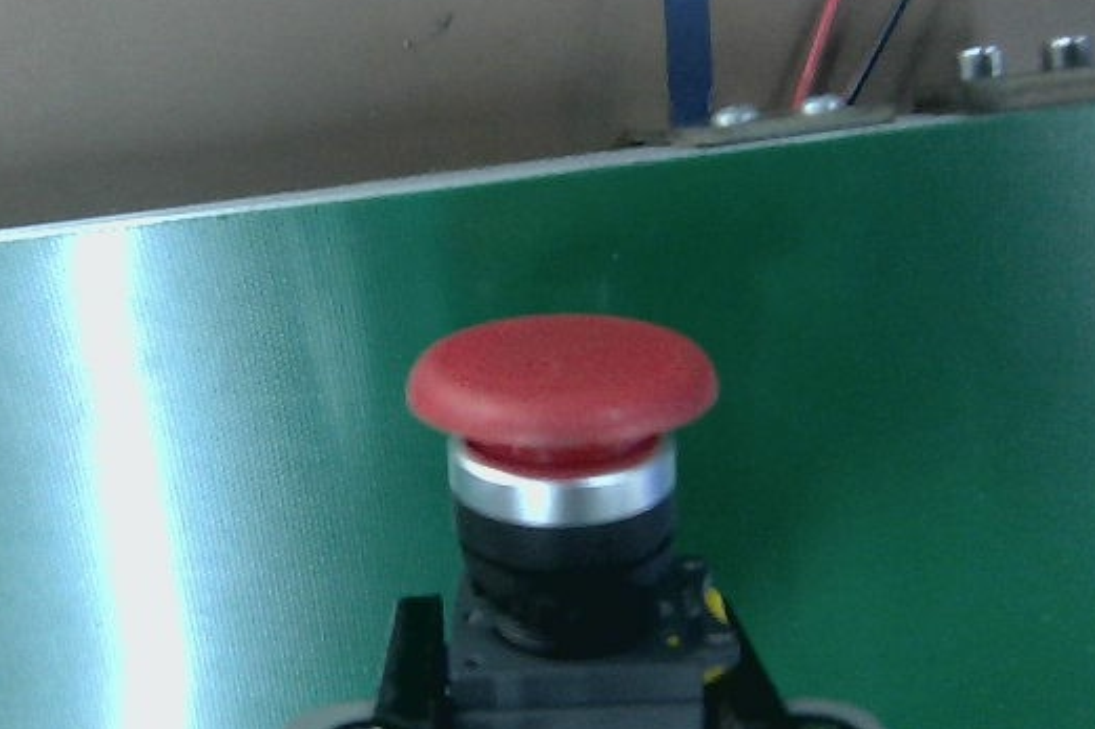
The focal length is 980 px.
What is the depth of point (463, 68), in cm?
22.7
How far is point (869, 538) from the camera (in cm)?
17.4
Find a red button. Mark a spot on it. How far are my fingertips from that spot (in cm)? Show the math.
Where the fingertips would meet: at (561, 656), depth ~ 16.0 cm
Red button: at (543, 389), depth ~ 13.2 cm
Ahead = object depth - fingertip depth = 13.2 - 16.0 = -2.8 cm
Right of the fingertips ~ -0.5 cm
Down from the fingertips ~ -4.6 cm
Distance = sqrt(ahead**2 + right**2 + down**2) = sqrt((-2.8)**2 + (-0.5)**2 + (-4.6)**2) = 5.4 cm
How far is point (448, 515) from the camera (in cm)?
17.5
